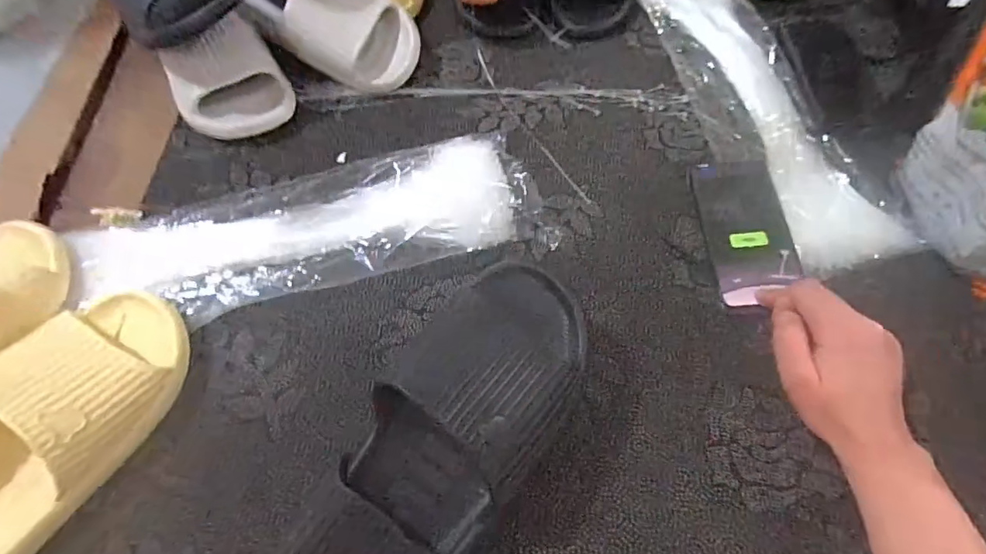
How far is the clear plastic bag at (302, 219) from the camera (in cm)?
46.9
